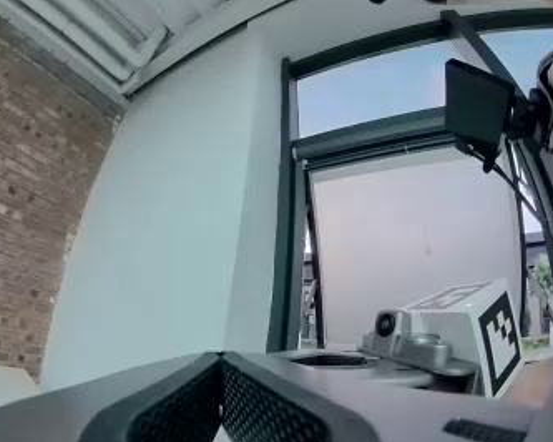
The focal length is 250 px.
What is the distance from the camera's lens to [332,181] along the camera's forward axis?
1080mm

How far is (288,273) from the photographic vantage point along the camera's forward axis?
2.770 ft

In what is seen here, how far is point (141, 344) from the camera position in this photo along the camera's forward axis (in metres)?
0.64

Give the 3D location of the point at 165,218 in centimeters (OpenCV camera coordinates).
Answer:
(-39.7, -1.1, 84.1)

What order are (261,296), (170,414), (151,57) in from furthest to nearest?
(151,57), (261,296), (170,414)

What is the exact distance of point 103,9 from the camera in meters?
1.15

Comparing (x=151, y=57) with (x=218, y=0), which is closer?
(x=218, y=0)

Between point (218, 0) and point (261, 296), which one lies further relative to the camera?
point (218, 0)

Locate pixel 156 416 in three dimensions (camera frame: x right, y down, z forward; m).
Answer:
(-0.031, 0.056, 0.054)

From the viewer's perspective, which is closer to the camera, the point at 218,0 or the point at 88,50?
the point at 88,50

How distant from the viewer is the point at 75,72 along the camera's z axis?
120.2 cm

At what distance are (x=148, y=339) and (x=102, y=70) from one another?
5.359ft

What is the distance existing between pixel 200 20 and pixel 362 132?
1.30m

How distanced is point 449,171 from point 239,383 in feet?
3.64

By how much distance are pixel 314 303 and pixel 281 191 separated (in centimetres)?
43.7

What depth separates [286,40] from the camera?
4.238 feet

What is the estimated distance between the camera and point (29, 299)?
2.779ft

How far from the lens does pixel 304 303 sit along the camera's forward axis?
0.92m

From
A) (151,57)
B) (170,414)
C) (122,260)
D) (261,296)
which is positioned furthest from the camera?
(151,57)

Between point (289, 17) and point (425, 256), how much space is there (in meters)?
1.33

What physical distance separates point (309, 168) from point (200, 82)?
29.79 inches

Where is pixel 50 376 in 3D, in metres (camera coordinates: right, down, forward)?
(-1.060, 0.775, 0.779)

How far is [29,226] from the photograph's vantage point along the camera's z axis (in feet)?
2.97
